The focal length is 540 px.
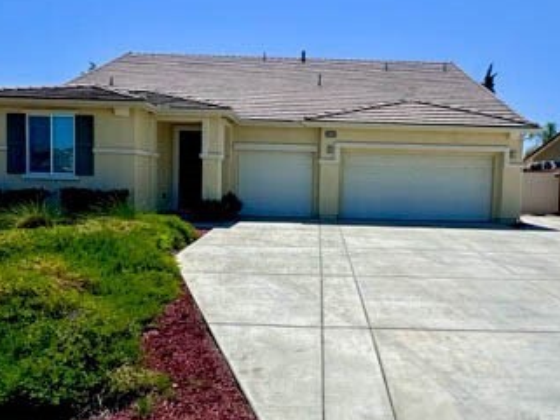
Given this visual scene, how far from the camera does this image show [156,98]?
14690mm

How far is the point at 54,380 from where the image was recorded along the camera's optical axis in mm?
4059

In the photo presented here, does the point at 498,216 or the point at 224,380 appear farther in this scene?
the point at 498,216

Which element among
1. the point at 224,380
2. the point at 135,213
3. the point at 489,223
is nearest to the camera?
the point at 224,380

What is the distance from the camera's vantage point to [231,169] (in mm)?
17315

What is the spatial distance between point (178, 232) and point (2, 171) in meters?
6.29

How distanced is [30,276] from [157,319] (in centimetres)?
146

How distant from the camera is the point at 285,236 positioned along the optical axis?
12.7 meters

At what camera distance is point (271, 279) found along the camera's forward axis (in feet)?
25.8

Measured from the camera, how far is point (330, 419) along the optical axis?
3.76 m

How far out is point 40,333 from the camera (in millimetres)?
4702

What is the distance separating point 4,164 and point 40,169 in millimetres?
875

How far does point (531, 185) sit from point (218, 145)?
45.1 ft

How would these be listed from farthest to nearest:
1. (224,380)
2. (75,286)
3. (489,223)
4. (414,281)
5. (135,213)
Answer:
(489,223) → (135,213) → (414,281) → (75,286) → (224,380)

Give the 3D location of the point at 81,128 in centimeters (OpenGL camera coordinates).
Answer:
(-497, 207, -1411)

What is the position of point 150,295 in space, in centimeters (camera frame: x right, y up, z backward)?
(-148, -99, -644)

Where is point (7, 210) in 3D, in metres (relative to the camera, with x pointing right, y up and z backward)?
(-6.09, 0.00, -12.75)

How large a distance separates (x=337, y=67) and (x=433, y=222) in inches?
358

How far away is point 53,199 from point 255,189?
5.99 m

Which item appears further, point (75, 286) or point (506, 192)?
point (506, 192)

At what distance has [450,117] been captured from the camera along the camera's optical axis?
55.3ft

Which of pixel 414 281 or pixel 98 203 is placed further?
pixel 98 203

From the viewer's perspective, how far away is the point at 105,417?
12.7 feet
